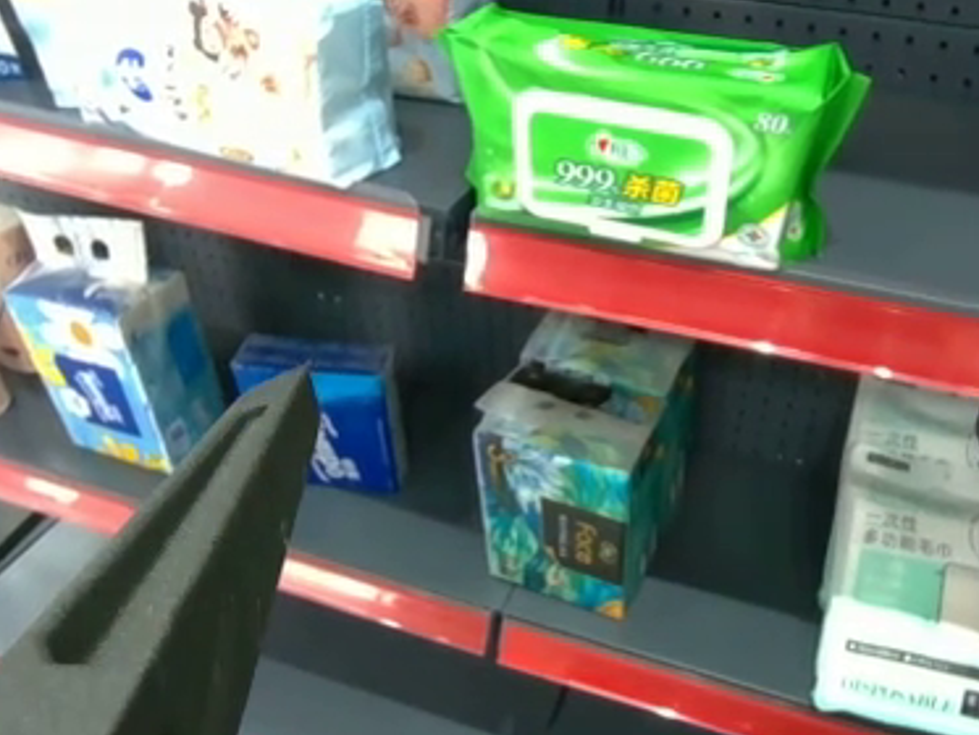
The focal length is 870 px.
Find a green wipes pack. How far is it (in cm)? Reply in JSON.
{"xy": [654, 135], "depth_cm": 42.1}
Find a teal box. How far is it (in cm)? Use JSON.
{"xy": [589, 463], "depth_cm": 64.2}
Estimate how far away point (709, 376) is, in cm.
86.3
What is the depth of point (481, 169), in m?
0.47
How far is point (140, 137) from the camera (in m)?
0.53
